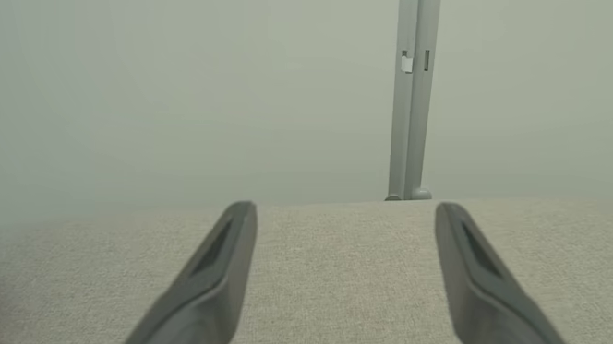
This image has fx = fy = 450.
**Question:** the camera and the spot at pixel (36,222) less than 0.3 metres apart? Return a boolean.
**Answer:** false

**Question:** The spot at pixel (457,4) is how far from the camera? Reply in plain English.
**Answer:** Looks like 0.750 metres.

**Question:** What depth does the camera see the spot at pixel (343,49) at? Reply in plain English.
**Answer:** 0.757 metres, roughly.

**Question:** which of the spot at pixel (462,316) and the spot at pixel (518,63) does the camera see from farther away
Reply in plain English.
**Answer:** the spot at pixel (518,63)

